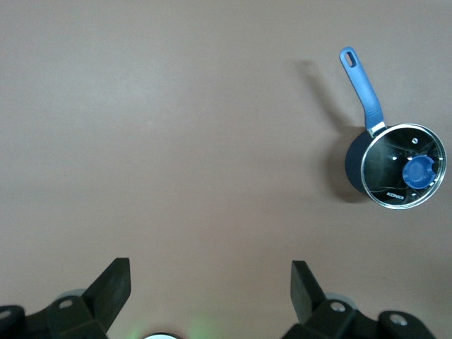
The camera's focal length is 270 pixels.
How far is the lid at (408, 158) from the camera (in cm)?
51.5
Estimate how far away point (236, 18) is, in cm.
56.1
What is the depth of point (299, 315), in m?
0.14
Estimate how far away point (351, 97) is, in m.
0.60
